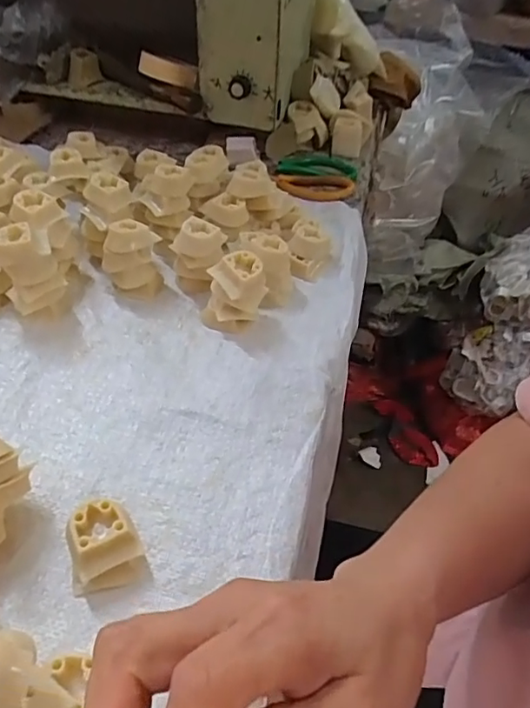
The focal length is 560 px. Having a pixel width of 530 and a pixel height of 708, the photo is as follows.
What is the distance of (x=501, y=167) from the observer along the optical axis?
142.1cm

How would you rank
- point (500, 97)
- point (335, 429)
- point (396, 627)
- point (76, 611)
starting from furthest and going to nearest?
point (500, 97) → point (335, 429) → point (76, 611) → point (396, 627)

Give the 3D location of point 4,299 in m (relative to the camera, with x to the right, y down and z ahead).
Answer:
(-0.235, -0.049, 0.507)

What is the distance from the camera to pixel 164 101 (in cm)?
71.9

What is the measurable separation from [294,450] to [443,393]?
39.24 inches

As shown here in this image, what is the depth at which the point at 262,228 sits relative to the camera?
0.615 m

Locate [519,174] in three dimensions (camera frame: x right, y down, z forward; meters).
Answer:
(0.641, -0.452, 1.419)

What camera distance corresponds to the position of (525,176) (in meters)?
1.402

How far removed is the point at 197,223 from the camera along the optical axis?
50.8 cm

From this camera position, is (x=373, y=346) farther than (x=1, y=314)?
Yes

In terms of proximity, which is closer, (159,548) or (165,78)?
(159,548)

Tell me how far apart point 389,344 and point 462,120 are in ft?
1.824

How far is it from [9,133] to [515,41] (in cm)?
134.5

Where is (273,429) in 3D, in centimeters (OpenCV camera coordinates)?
(0.6, 5.7, 42.8)

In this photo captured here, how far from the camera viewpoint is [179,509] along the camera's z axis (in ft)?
1.239

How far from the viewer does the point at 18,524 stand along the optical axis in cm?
36.4

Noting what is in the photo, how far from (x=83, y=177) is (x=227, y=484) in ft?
1.182

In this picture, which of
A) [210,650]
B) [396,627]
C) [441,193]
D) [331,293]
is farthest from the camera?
[441,193]

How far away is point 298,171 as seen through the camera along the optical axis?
0.720 m

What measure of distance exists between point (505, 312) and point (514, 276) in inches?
3.48

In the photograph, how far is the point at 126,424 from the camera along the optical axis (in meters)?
0.426

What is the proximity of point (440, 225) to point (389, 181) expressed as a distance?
0.739ft

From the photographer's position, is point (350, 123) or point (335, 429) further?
point (350, 123)
